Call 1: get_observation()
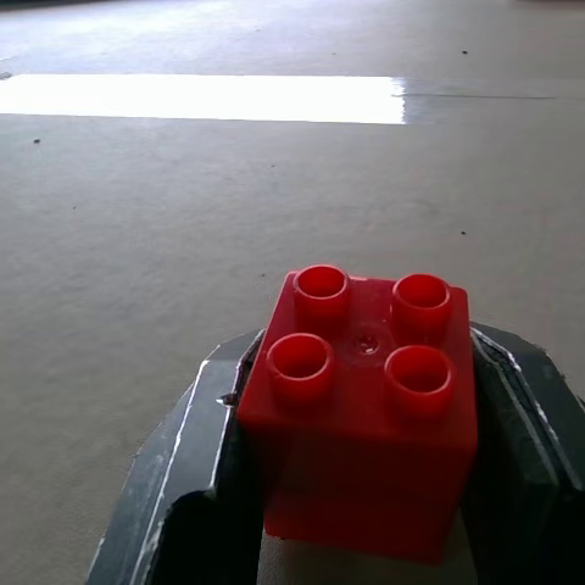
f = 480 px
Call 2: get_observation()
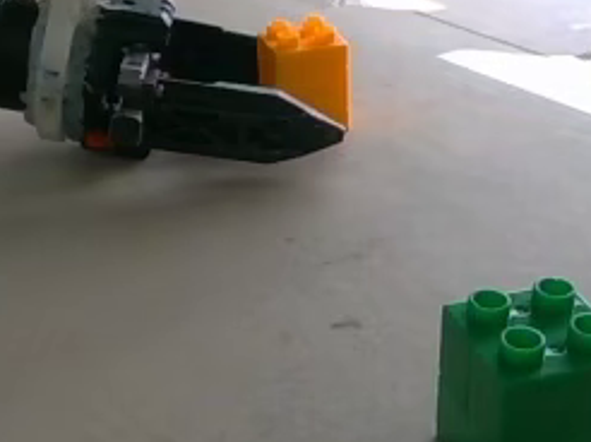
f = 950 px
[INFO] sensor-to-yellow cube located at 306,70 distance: 37.3 cm
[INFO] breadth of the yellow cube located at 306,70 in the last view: 3.6 cm
